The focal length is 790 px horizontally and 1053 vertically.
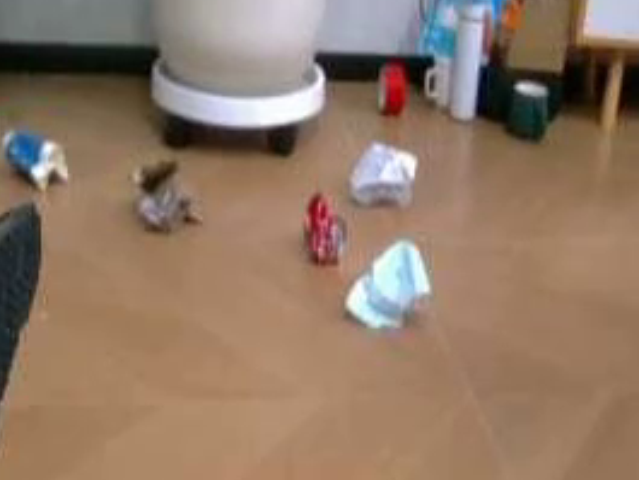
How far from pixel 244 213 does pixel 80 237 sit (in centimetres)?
30.4

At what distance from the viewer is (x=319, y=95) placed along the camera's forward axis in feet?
5.747

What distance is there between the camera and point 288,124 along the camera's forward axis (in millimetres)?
1694

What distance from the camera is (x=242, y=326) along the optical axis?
115.8cm

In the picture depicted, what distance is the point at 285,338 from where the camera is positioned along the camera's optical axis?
1137 mm

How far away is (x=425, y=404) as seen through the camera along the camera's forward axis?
1047 mm

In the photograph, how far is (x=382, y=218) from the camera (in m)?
1.493

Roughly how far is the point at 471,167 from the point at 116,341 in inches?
36.74

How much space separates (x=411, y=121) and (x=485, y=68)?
0.737 ft

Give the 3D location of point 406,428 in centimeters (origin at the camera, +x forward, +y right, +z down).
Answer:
(100.1, 10.9, 18.0)

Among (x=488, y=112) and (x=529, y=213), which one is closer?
(x=529, y=213)

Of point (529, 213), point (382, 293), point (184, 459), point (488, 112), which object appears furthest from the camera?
point (488, 112)

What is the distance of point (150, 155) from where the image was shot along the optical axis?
165.6 cm

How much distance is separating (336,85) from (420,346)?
1.101 metres

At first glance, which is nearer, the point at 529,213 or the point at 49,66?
the point at 529,213

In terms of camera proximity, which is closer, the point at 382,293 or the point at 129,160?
the point at 382,293

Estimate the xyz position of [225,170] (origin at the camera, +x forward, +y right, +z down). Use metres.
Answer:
(1.621, -0.200, -0.111)

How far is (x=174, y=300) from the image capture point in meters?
1.199

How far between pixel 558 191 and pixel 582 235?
18.0 centimetres

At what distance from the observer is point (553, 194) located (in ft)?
5.420

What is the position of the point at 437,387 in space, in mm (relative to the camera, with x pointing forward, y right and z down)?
(1076, 161, 151)

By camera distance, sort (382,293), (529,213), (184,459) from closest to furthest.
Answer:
1. (184,459)
2. (382,293)
3. (529,213)

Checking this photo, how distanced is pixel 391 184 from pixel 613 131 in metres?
0.813
